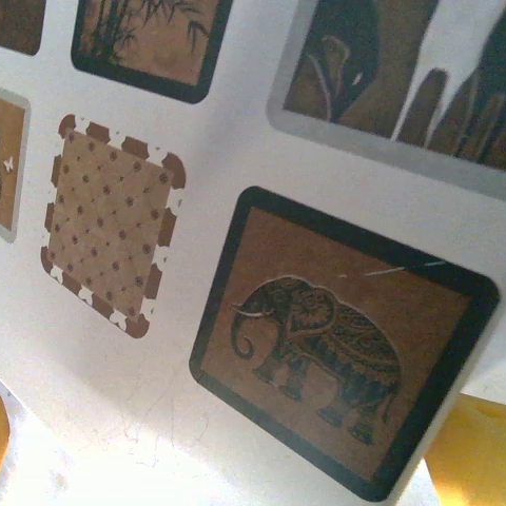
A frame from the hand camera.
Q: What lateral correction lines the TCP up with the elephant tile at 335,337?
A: 1.7 centimetres to the right
